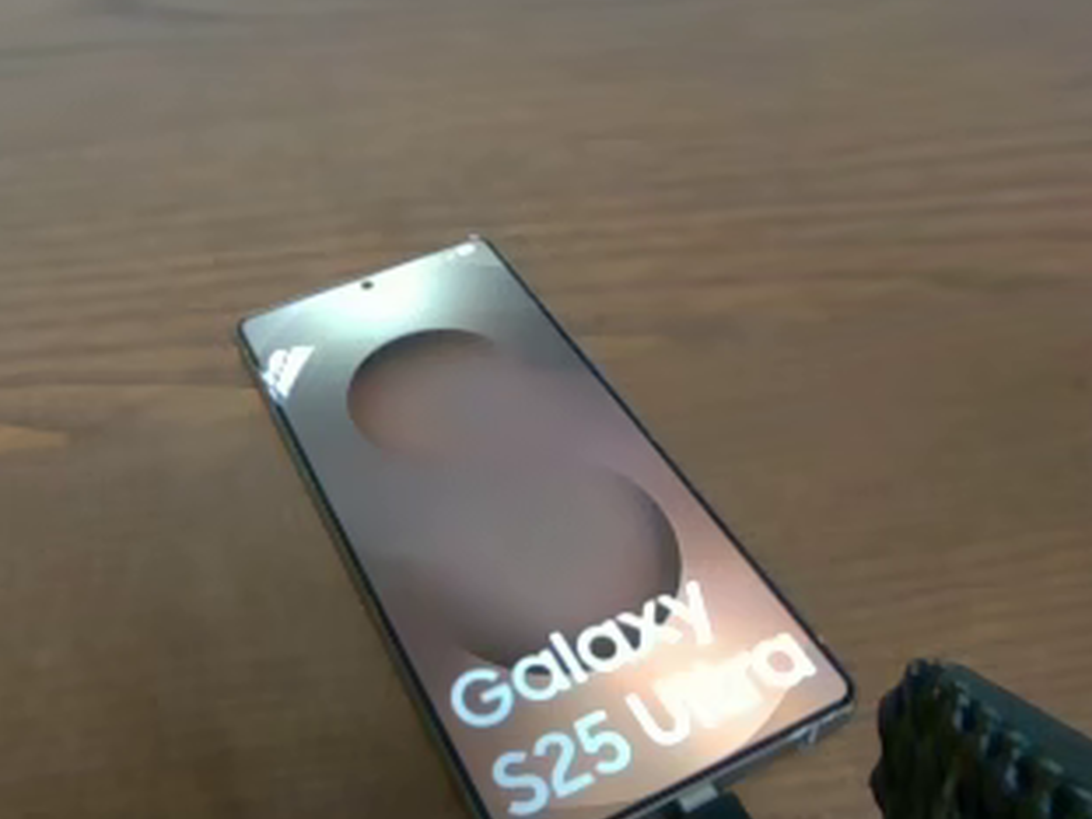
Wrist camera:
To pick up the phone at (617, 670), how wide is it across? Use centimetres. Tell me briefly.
Width-wise, the phone at (617, 670) comes in at 7.7 cm.

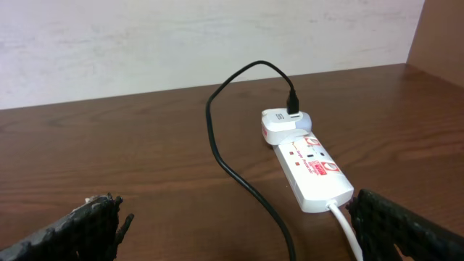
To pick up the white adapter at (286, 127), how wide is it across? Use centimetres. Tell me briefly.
Width-wise, the white adapter at (286, 127) comes in at 6.9 cm.

